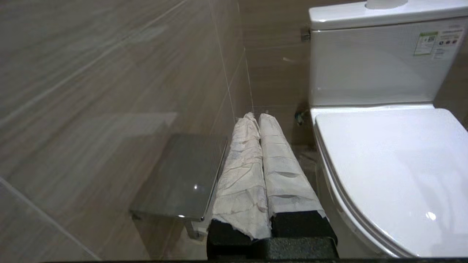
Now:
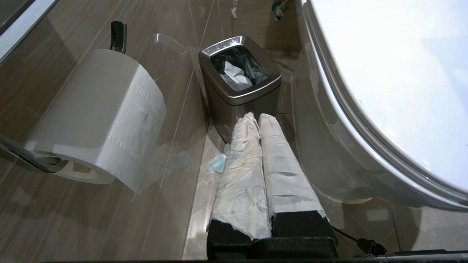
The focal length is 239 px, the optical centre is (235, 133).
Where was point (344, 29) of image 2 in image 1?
[340, 145]
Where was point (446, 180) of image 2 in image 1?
[417, 253]
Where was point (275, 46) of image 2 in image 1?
[300, 142]
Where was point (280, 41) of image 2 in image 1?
[304, 138]
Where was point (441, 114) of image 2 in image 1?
[411, 205]
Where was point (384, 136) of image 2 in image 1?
[370, 221]
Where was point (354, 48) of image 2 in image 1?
[348, 159]
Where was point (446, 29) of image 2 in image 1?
[413, 142]
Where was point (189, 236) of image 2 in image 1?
out of view
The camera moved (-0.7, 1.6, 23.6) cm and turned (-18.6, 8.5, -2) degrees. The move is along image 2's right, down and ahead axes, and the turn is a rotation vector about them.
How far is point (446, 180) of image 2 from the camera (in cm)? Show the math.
Match in image 1: (417, 253)
Lens distortion: small
With the camera's turn undone = (417, 253) rotated by (18.6, -8.5, 2) degrees = (350, 165)
Parallax in x = 350 - 446 = -96 px
Pixels from centre = 350 - 235 = 115 px
Depth = (focal length × move right - pixels from centre × move ahead) / parallax = (239 × (-0.7) - 115 × 23.6) / (-96) = (-167.3 - 2714) / (-96) = -2881.3 / (-96) = 30.0 cm
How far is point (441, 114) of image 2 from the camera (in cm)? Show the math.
Match in image 1: (411, 205)
Lens distortion: small
With the camera's turn undone = (411, 205) rotated by (18.6, -8.5, 2) degrees = (354, 127)
Parallax in x = 354 - 441 = -87 px
Pixels from centre = 354 - 235 = 119 px
Depth = (focal length × move right - pixels from centre × move ahead) / parallax = (239 × (-0.7) - 119 × 23.6) / (-87) = (-167.3 - 2808.4) / (-87) = -2975.7 / (-87) = 34.2 cm
